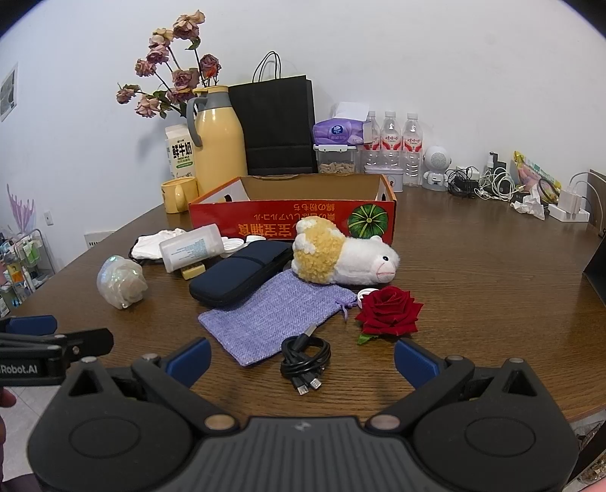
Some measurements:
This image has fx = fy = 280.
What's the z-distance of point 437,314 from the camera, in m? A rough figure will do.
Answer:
0.27 metres
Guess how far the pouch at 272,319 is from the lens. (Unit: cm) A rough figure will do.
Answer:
27 centimetres
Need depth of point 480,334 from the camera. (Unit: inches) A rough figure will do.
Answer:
9 inches
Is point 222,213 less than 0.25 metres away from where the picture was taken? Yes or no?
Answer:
no
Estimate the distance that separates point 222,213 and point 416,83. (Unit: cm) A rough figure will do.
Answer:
70 centimetres
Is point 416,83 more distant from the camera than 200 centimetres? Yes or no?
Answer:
no
